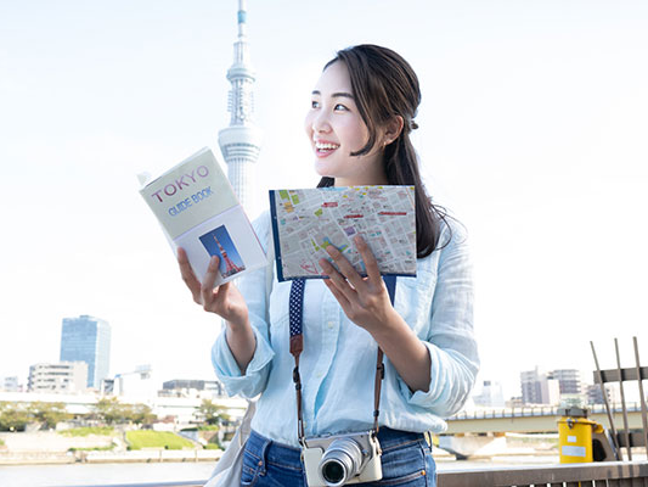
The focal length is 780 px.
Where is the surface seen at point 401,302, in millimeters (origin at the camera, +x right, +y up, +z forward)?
(145, -110, 1468)

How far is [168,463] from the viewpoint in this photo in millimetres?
41992

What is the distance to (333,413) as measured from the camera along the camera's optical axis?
4.47 feet

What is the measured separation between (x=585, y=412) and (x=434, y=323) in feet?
13.4

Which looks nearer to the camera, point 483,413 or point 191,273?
point 191,273

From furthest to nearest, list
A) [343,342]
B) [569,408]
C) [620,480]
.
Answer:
[569,408], [620,480], [343,342]

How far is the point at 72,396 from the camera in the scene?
50.8 metres

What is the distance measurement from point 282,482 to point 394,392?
0.25 metres

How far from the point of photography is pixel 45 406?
45.0 meters

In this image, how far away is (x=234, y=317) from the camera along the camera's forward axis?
1399 mm

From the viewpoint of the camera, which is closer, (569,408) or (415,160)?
(415,160)

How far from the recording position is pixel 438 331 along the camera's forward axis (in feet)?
4.77

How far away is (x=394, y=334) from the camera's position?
1.30 meters

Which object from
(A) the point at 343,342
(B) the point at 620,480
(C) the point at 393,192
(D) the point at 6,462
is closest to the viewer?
(C) the point at 393,192

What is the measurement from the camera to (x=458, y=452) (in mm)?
29656

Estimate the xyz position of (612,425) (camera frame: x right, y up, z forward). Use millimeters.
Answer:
(2044, -1290, 5619)

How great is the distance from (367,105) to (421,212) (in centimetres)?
25

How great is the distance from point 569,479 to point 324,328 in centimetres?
203

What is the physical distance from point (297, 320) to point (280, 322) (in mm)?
64

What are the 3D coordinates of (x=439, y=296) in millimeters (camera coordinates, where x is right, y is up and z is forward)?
(218, -100, 1486)

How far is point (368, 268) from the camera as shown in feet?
4.10

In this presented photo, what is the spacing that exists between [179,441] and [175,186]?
1866 inches
